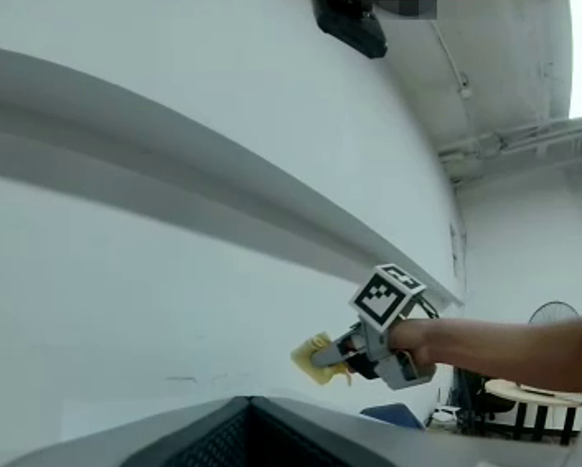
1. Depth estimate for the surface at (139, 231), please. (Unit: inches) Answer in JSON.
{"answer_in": 18.2}
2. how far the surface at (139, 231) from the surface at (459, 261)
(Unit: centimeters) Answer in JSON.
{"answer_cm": 318.5}
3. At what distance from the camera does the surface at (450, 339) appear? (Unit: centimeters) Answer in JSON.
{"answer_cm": 29.4}
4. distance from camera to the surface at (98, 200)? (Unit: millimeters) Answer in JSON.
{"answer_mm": 411}
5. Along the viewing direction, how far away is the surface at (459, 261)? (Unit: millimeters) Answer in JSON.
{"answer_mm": 2694}
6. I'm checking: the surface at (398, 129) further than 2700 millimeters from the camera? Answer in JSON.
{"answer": false}
